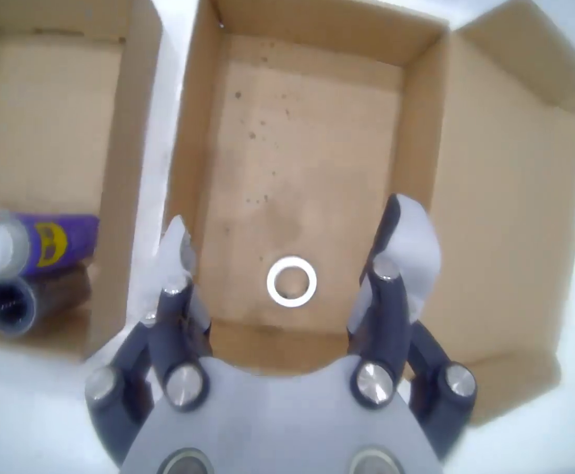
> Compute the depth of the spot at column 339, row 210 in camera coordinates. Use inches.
around 10.4 inches
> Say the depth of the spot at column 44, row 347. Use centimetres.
around 19.4 centimetres
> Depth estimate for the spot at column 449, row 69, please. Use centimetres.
around 19.3 centimetres
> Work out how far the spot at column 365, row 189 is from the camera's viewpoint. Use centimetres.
around 26.4 centimetres
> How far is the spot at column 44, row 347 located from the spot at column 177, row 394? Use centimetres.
around 22.4 centimetres
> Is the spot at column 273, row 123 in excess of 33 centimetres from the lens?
nope
